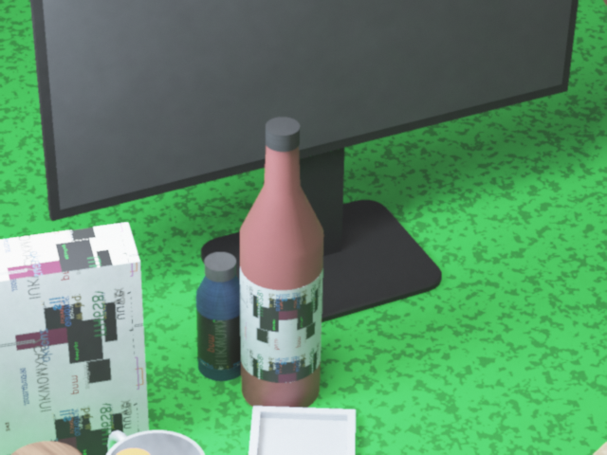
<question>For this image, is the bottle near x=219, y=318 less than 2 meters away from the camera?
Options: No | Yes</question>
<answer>Yes</answer>
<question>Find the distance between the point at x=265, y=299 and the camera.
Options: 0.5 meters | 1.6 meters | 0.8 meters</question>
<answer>1.6 meters</answer>
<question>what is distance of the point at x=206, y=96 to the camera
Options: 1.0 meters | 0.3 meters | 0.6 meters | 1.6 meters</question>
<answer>1.6 meters</answer>
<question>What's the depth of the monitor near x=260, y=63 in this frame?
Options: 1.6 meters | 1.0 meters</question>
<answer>1.6 meters</answer>
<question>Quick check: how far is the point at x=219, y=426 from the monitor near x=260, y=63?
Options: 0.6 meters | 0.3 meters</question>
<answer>0.3 meters</answer>
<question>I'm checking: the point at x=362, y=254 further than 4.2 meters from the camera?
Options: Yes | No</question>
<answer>No</answer>
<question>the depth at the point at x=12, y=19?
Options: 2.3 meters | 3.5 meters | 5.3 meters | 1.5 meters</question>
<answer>2.3 meters</answer>
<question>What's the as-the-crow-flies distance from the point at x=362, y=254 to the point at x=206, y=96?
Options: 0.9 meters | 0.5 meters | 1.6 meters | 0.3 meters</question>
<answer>0.3 meters</answer>
